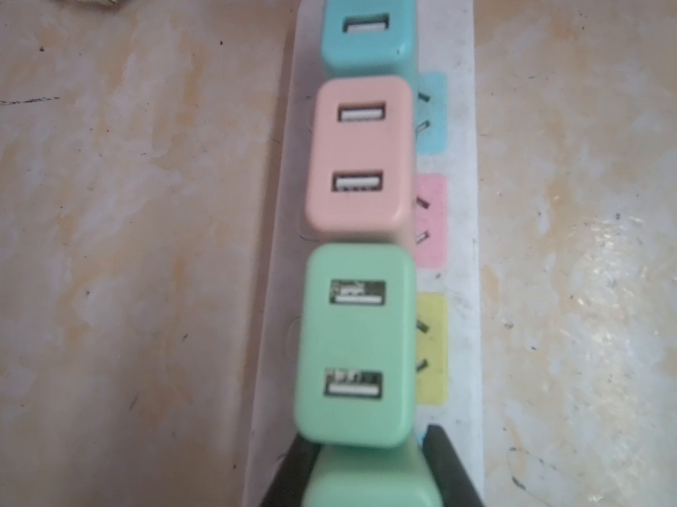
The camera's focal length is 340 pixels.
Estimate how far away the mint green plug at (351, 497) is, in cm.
6.1
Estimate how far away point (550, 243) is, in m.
0.147
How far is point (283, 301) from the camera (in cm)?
12.5
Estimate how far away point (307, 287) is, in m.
0.078
